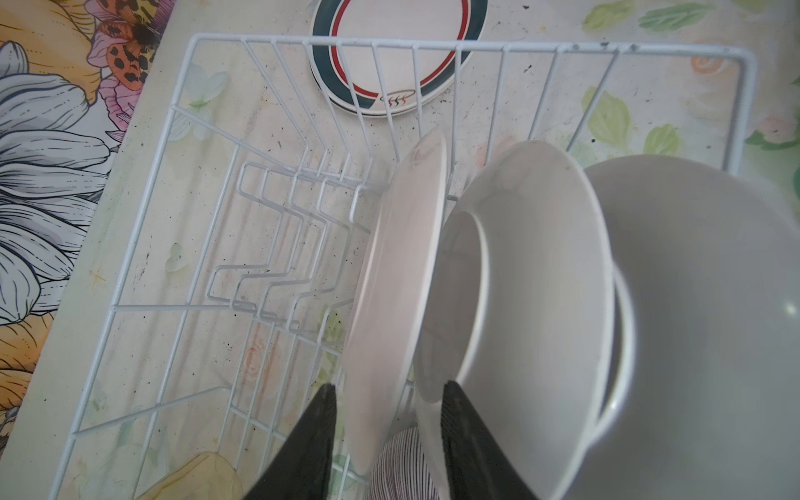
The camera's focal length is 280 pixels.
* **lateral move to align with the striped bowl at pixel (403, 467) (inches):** right: 0.4
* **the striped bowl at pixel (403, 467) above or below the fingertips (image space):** below
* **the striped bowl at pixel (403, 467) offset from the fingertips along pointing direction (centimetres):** 4.3
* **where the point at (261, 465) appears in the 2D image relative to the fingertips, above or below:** below
